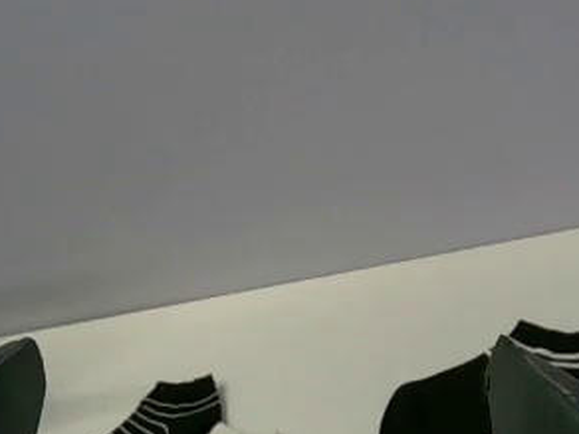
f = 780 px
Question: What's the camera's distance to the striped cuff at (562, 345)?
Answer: 62.8 centimeters.

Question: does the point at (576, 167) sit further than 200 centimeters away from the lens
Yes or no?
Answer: No.

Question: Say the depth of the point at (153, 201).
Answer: 79.1 centimeters.

